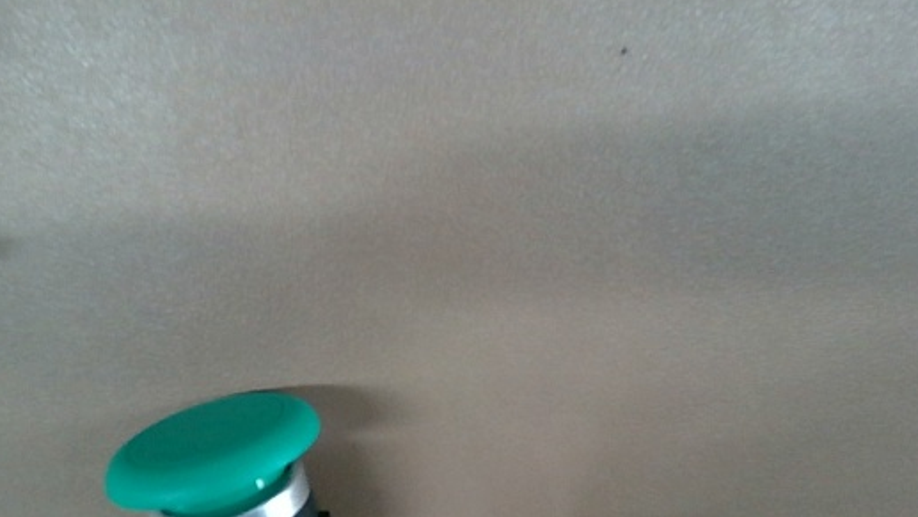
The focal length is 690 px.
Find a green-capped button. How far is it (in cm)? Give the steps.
Location: (213, 459)
Opposite edges: (109, 496), (318, 426)
Size in pixels = sqrt((318 - 109)**2 + (496 - 426)**2) = 220 px
True size ~ 3.9 cm
Distance = focal length * true size / size in pixels = 690 * 3.9 / 220 = 12.2 cm
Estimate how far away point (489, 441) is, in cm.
14.4
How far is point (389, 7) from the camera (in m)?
0.12
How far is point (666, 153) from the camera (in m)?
0.13
